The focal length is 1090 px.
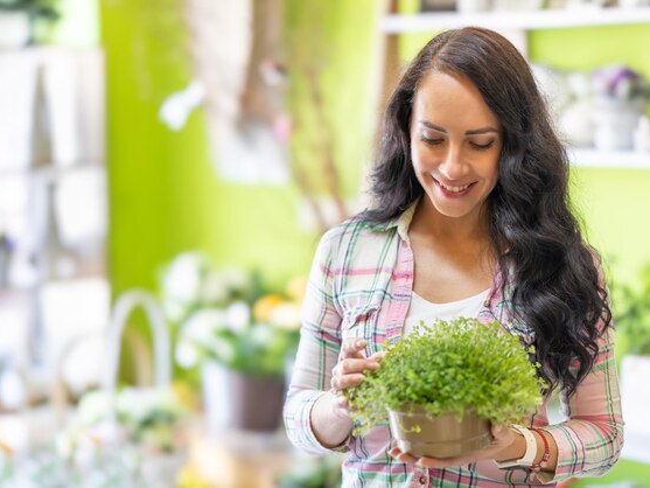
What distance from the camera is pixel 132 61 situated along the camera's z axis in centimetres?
471

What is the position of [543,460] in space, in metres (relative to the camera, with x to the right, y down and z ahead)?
(0.28, 0.28, 1.40)

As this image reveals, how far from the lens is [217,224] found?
15.4 feet

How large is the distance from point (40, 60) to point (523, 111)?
3.32 metres

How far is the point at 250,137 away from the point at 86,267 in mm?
912

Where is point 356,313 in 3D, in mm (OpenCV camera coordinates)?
(44, 97, 1518)

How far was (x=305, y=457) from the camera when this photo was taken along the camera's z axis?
3677 millimetres

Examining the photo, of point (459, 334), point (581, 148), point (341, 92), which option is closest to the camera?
point (459, 334)

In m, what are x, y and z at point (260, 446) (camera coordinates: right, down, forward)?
(-0.25, 0.78, 4.18)

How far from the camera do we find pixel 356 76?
4069mm

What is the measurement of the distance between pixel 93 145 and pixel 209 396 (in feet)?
3.82

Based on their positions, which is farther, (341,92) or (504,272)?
(341,92)

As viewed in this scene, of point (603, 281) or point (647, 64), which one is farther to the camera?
point (647, 64)

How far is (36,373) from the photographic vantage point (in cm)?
451

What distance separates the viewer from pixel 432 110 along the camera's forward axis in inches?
56.6

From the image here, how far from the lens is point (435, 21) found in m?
3.35

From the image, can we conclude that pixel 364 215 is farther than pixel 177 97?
No

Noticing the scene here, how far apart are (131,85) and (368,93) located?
1.25 meters

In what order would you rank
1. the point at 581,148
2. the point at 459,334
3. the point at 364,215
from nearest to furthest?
the point at 459,334
the point at 364,215
the point at 581,148

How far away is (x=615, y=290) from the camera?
3207mm

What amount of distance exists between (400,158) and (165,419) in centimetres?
202

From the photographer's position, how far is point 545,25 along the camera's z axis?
123 inches

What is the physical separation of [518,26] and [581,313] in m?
1.94
